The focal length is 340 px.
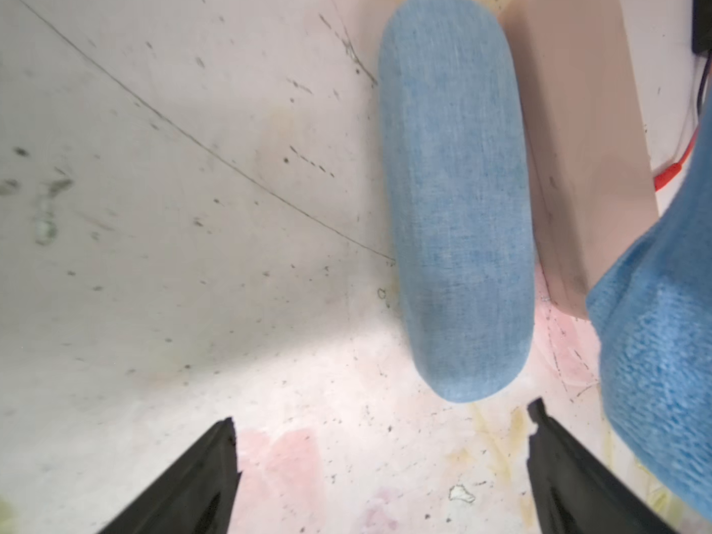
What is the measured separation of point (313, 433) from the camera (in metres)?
0.154

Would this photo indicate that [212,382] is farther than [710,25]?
No

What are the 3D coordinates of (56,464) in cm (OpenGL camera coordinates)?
(-9.9, -6.1, -12.6)

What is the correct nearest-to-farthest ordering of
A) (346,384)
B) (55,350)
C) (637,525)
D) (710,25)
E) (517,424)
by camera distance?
(637,525) → (55,350) → (346,384) → (517,424) → (710,25)

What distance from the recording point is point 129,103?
121 millimetres

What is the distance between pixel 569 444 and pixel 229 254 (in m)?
0.123

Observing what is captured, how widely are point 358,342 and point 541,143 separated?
0.417 feet

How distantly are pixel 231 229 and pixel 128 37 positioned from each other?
6.8cm

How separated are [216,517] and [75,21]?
0.145 metres

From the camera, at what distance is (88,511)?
0.130 meters

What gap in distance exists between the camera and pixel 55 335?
122 millimetres

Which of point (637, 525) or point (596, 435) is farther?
point (596, 435)

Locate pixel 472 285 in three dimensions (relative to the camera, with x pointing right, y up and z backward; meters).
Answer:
(0.046, -0.006, -0.131)

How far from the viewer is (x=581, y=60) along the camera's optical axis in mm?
147

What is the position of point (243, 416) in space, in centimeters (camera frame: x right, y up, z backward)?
(-4.4, -5.6, -14.4)

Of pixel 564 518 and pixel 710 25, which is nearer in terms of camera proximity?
pixel 564 518

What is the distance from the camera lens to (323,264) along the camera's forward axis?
5.81 inches

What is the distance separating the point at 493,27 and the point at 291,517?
0.208m

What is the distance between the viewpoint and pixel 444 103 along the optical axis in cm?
12.0

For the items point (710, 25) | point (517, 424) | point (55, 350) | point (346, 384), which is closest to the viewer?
point (55, 350)

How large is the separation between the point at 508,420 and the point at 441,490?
5.1cm

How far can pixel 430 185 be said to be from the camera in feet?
0.402

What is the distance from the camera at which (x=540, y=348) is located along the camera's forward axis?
0.632ft
